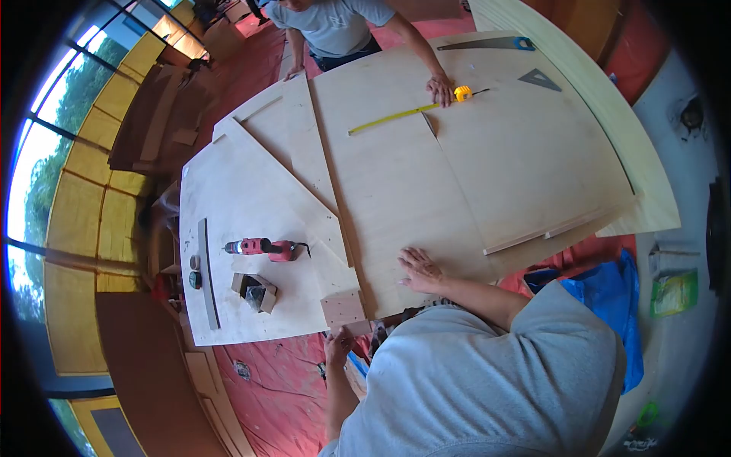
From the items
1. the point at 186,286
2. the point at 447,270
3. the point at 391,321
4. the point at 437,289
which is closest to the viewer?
the point at 437,289

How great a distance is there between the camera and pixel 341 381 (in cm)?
59.1

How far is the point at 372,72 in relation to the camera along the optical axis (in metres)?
0.919

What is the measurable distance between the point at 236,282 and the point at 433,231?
0.795m

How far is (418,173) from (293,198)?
48.2cm

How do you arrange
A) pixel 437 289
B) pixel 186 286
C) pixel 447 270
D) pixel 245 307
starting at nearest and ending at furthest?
pixel 437 289 < pixel 447 270 < pixel 245 307 < pixel 186 286

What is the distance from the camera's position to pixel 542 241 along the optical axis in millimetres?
631

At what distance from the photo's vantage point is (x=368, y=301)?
78.4 centimetres

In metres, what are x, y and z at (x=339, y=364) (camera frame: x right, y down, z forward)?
(-0.087, 0.400, 0.652)

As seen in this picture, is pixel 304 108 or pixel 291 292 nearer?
pixel 291 292

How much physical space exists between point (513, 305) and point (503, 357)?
0.212 metres

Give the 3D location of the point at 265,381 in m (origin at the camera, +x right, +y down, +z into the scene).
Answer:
(-0.912, 1.296, 1.666)

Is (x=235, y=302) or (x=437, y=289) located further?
(x=235, y=302)

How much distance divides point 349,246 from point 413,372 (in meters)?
0.573

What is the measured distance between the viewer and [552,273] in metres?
1.161

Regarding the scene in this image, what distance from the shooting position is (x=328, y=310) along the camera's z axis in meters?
0.778

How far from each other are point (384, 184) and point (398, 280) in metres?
0.345

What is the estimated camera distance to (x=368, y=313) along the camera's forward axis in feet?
2.551

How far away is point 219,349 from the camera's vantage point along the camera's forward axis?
174.8 cm

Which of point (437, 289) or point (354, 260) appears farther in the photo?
point (354, 260)

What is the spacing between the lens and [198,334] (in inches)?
38.17

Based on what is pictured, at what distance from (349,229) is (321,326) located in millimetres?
369

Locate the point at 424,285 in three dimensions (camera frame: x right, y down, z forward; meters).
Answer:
(0.168, 0.143, 0.659)
